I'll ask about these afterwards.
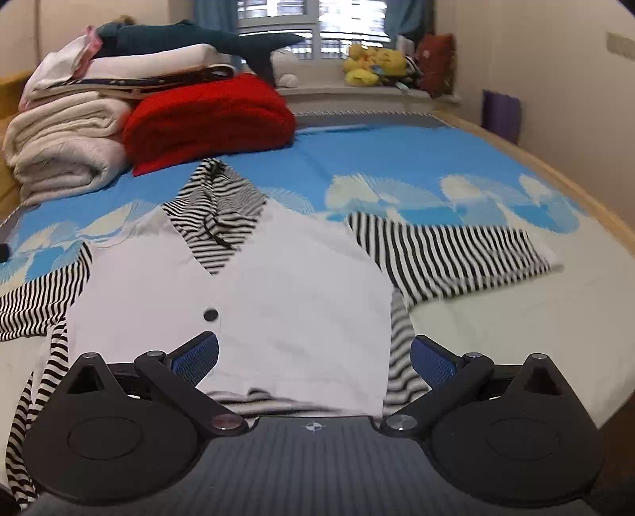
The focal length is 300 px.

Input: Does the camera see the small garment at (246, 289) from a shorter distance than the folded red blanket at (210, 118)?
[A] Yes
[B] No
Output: A
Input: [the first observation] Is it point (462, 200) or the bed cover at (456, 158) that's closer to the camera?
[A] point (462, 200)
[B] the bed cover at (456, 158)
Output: A
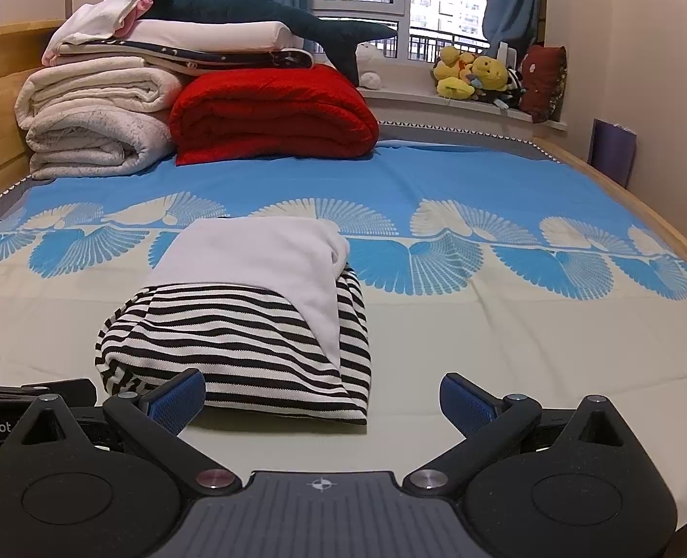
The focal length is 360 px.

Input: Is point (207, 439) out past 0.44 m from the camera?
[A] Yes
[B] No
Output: B
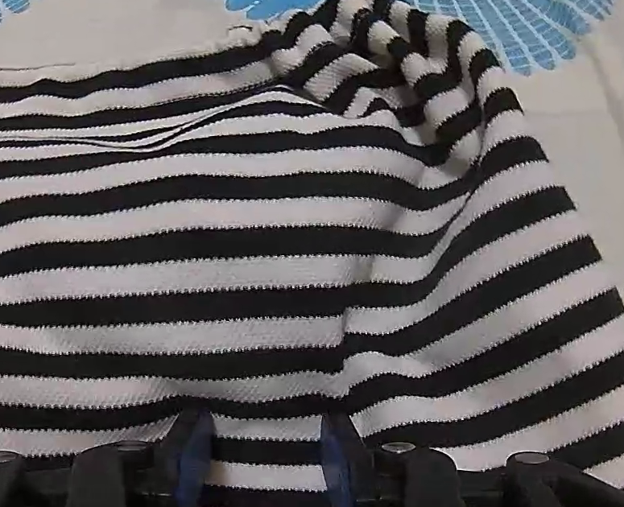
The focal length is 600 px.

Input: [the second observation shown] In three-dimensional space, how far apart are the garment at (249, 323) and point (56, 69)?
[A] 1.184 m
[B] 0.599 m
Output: A
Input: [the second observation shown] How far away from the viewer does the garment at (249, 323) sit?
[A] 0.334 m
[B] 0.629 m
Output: A
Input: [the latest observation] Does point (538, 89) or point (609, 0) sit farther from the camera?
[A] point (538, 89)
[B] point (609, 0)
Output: B
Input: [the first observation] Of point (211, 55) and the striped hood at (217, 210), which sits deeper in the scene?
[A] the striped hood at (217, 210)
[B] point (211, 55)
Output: B
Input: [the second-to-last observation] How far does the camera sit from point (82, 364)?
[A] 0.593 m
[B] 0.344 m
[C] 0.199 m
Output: B
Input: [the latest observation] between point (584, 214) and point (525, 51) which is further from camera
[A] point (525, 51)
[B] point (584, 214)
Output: A
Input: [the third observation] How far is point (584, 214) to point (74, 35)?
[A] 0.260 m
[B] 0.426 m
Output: A
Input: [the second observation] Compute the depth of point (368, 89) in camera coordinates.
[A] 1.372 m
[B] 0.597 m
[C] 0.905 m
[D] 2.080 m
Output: A
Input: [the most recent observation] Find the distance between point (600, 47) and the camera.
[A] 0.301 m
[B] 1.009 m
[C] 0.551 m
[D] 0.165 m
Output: A
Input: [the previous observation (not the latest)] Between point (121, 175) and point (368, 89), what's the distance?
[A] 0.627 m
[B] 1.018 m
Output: B
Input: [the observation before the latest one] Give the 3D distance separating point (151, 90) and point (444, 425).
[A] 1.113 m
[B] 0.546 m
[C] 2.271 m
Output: A
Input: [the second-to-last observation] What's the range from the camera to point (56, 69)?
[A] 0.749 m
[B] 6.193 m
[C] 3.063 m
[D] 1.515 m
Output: A
